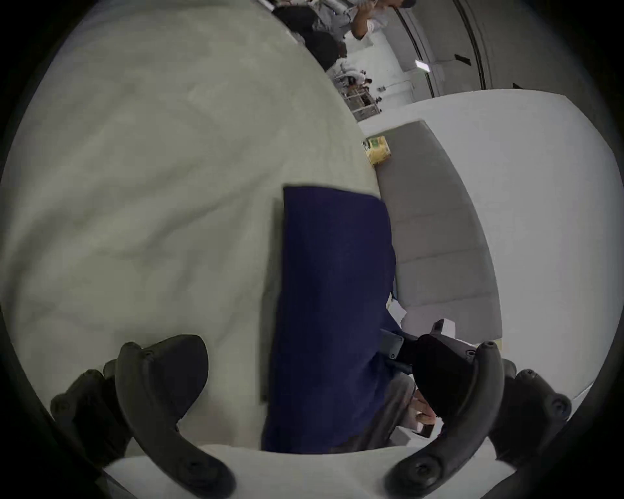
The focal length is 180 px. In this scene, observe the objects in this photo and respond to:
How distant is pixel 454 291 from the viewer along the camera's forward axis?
1.527 feet

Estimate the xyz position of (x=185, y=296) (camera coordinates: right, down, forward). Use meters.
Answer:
(-0.063, 0.023, 0.076)

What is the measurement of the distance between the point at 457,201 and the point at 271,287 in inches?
29.06

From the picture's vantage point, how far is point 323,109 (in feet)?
1.123

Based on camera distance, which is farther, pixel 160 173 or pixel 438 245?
pixel 438 245

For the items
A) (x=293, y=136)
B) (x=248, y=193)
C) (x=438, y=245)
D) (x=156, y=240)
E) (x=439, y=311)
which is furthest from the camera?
(x=438, y=245)

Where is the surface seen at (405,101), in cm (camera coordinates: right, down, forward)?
(351.3, -560.0, 486.3)

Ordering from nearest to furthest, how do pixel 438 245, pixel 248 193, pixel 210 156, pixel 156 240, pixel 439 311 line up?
pixel 156 240 → pixel 210 156 → pixel 248 193 → pixel 439 311 → pixel 438 245

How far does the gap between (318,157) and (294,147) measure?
0.197 ft

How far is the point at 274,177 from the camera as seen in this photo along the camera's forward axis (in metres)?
0.154

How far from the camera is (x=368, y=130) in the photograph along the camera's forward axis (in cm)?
112.8

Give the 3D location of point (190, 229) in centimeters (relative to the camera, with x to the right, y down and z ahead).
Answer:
(-6.5, -1.1, 8.5)

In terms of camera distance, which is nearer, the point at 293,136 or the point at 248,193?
the point at 248,193

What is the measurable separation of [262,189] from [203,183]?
5.1 cm

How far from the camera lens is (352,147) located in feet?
1.571

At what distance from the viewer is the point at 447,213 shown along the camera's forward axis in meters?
0.552

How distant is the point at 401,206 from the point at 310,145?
571mm

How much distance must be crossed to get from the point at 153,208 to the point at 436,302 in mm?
663

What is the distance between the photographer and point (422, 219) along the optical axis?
1.981ft

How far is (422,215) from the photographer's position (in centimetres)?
60.9

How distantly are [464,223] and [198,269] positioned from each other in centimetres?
73.8

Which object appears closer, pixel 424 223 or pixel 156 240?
pixel 156 240

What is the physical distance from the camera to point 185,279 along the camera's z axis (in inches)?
3.07
